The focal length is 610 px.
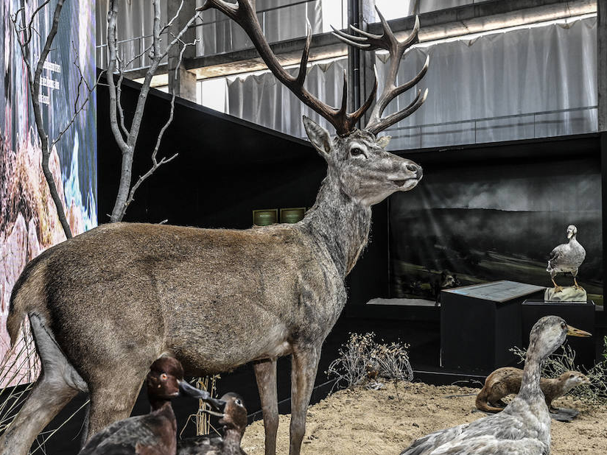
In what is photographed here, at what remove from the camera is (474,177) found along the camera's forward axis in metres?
11.2

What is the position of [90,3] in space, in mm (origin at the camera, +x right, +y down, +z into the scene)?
(-1550, -1623, 4426)

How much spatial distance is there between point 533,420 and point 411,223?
979 centimetres

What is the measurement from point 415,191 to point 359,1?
362 cm

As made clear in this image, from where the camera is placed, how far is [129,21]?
14261mm

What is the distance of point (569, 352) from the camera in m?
5.43

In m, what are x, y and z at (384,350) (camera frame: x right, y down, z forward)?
(0.75, 1.16, 5.68)

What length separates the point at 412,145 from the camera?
12.0 meters

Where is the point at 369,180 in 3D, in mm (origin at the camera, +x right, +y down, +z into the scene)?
(225, -161, 2115)

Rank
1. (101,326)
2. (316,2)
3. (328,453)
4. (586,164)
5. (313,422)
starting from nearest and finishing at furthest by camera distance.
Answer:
1. (101,326)
2. (328,453)
3. (313,422)
4. (586,164)
5. (316,2)

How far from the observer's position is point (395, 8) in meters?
12.0

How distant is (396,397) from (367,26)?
26.5 ft

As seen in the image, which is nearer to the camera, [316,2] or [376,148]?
[376,148]

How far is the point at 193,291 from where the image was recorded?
156 cm

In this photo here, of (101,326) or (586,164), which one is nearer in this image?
(101,326)

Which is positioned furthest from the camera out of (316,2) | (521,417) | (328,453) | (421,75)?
(316,2)

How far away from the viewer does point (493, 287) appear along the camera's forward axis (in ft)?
20.3

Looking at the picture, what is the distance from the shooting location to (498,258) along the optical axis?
11.1m

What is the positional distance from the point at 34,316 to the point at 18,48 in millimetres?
3134

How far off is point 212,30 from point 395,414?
10941 mm

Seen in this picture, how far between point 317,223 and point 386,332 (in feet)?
23.6

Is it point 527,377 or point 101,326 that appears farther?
point 527,377

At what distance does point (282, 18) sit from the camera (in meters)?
13.0
